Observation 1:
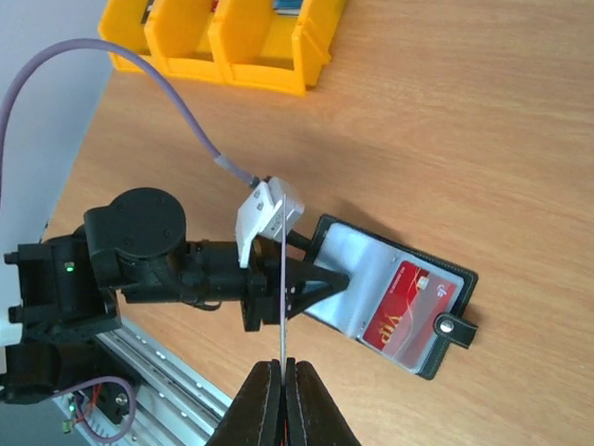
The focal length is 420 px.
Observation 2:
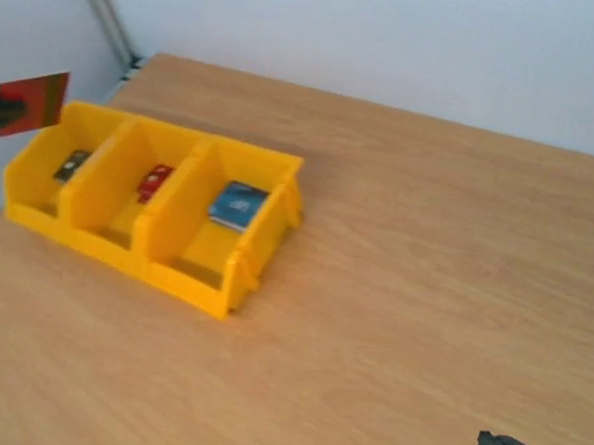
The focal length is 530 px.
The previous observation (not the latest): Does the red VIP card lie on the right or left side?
right
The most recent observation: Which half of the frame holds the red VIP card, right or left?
left
